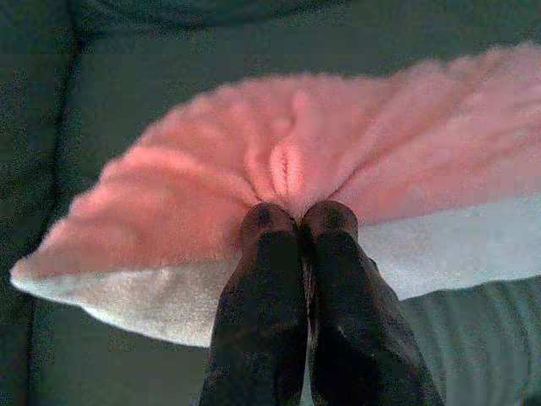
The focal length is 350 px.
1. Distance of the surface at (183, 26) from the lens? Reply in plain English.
That's 16.9 in.
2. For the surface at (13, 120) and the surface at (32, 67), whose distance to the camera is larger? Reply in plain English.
The surface at (32, 67) lies farther out.
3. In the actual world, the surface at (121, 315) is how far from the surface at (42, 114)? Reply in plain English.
That's roughly 11.9 in.
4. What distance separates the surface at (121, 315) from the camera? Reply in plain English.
Estimated at 3.8 in.
